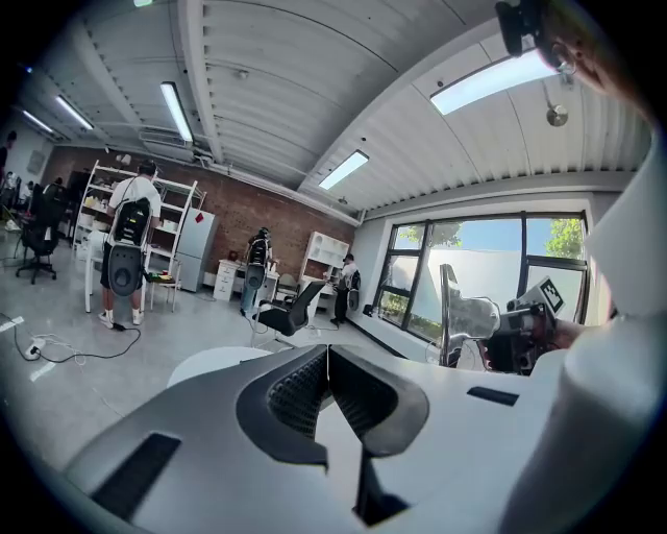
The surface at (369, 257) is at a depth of 368.3 centimetres.
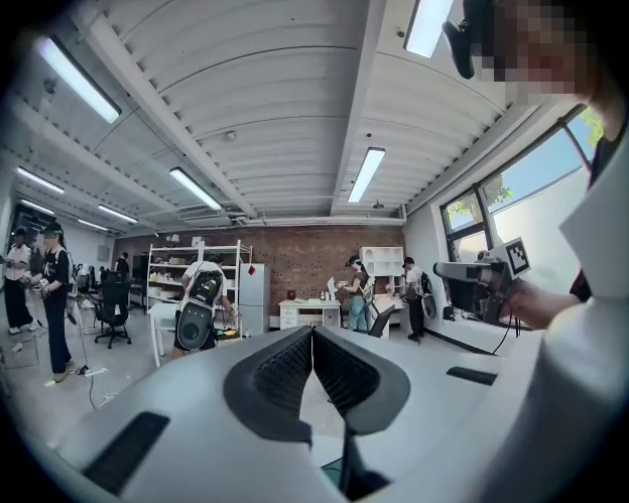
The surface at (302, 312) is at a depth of 315.3 centimetres.
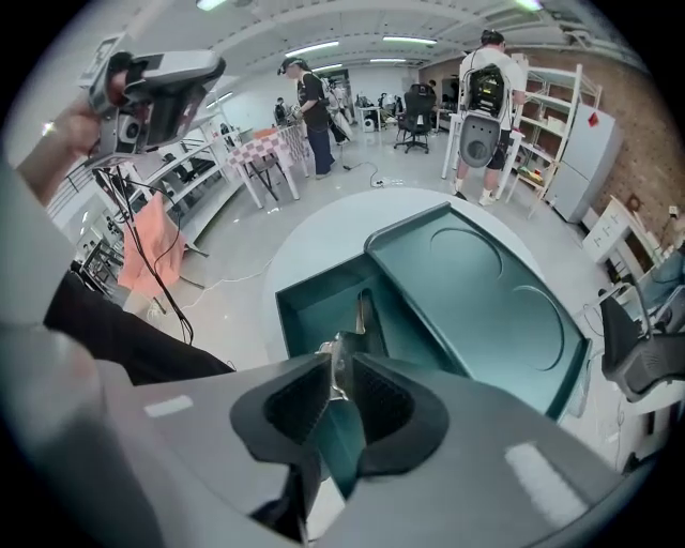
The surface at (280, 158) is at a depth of 141.9 centimetres.
